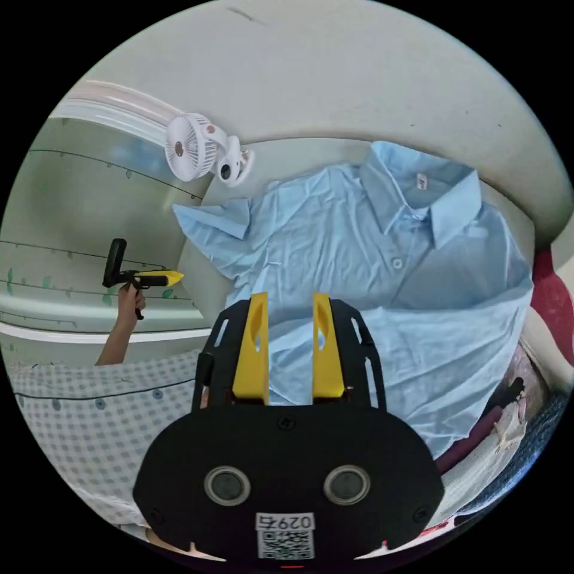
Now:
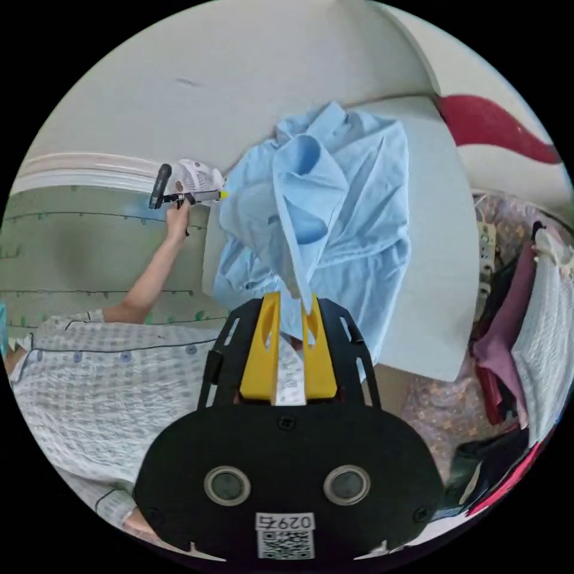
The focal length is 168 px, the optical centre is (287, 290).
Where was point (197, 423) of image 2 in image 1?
on the gripper
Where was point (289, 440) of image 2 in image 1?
on the gripper
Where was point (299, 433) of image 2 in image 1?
on the gripper
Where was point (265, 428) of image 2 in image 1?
on the gripper
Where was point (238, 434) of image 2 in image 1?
on the gripper
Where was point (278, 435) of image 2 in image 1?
on the gripper
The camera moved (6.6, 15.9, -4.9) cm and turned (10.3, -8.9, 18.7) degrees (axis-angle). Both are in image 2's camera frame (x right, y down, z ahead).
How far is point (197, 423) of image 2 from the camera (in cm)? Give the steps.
In image 1: it moves with the camera, so can't triangulate
Depth by eye ≈ 4.1 cm
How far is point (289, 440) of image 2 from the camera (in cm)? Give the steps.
In image 1: it moves with the camera, so can't triangulate
Depth by eye ≈ 3.9 cm
